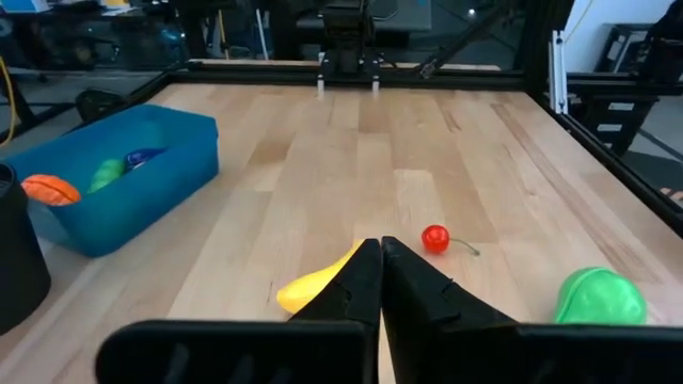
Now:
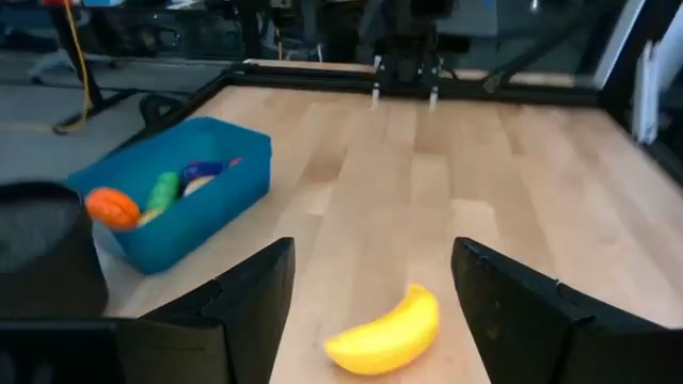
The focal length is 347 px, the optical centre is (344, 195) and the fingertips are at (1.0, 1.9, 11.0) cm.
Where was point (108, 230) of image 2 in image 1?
[47, 208]
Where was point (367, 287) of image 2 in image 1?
[317, 246]
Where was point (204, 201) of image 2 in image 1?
[147, 178]
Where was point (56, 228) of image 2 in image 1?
out of view
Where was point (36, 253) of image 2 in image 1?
out of view
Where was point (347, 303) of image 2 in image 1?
[297, 261]
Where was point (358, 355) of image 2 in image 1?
[306, 296]
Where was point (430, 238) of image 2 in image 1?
[375, 202]
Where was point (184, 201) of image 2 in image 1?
[128, 176]
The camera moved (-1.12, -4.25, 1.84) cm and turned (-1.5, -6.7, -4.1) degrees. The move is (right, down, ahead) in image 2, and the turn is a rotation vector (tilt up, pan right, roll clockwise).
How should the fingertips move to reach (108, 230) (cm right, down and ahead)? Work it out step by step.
In image 1: (47, 208)
Lens distortion: small
With the camera's turn undone = (47, 208) rotated by (1.5, 6.7, 4.1) degrees = (111, 180)
Disparity in y = 180 - 230 = -50 px
Pixels from centre = 180 - 195 = -15 px
Depth = (focal length · move down - pixels from centre · move ahead) / disparity = (347 · (-4.25) - (-15) · 1.84) / (-50) = (-1474.75 - (-27.6)) / (-50) = -1447.15 / (-50) = 28.9 cm
Right of the camera ≈ -20.0 cm
Down from the camera ≈ 3.0 cm
From the fingertips = (right, down, depth) - fingertips = (-20.0, 3.0, 28.9) - (1.0, 1.9, 11.0) = (-21.0, 1.1, 17.9) cm
Is that point where the fingertips would close? no
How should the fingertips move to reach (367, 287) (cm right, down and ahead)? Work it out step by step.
In image 1: (317, 246)
Lens distortion: small
With the camera's turn undone = (317, 246) rotated by (1.5, 6.7, 4.1) degrees = (354, 236)
Disparity in y = 236 - 287 = -51 px
Pixels from centre = 236 - 195 = 41 px
Depth = (focal length · move down - pixels from centre · move ahead) / disparity = (347 · (-4.25) - 41 · 1.84) / (-51) = (-1474.75 - 75.44) / (-51) = -1550.19 / (-51) = 30.4 cm
Right of the camera = (x - centre x) · depth / focal length = (367 - 344) · 30.4 / 347 = 2.0 cm
Down from the camera = (y - centre y) · depth / focal length = (287 - 195) · 30.4 / 347 = 8.1 cm
From the fingertips = (right, down, depth) - fingertips = (2.0, 8.1, 30.4) - (1.0, 1.9, 11.0) = (1.0, 6.2, 19.4) cm
Is that point where the fingertips would close? no
